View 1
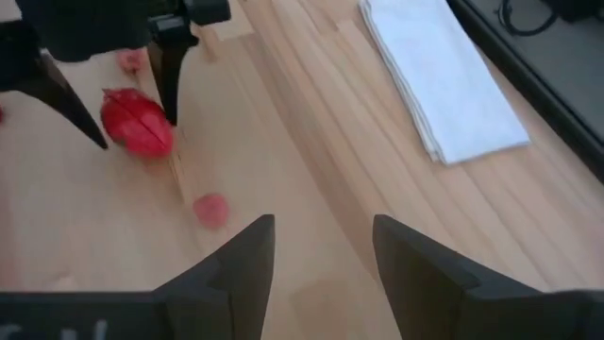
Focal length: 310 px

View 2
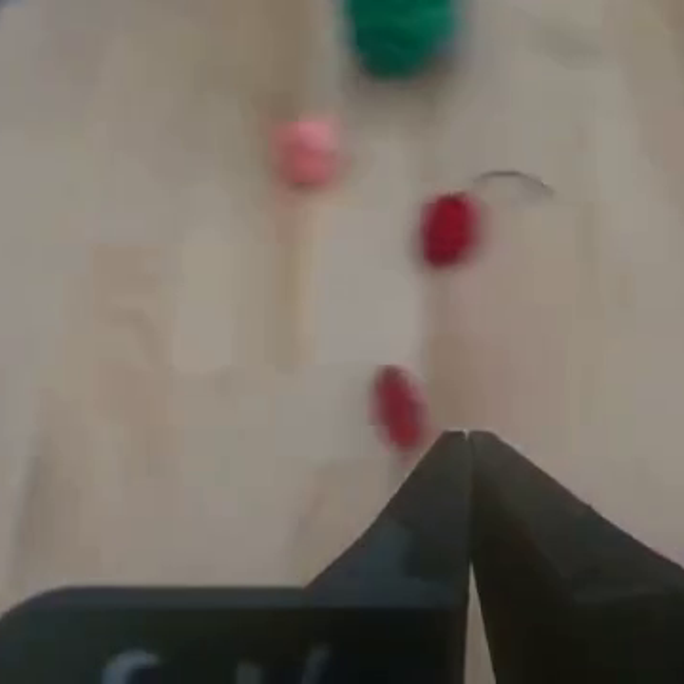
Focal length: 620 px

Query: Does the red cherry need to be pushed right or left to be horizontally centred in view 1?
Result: right
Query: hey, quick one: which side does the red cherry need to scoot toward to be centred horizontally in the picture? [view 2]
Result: left
